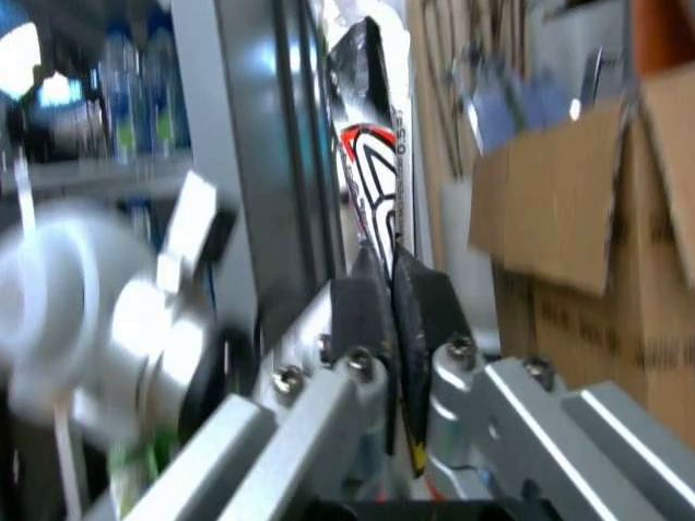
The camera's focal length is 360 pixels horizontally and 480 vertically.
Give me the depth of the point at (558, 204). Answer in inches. 20.8 in
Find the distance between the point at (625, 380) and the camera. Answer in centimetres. 47.3 cm
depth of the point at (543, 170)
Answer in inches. 22.4 in
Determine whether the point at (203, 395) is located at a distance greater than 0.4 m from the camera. no
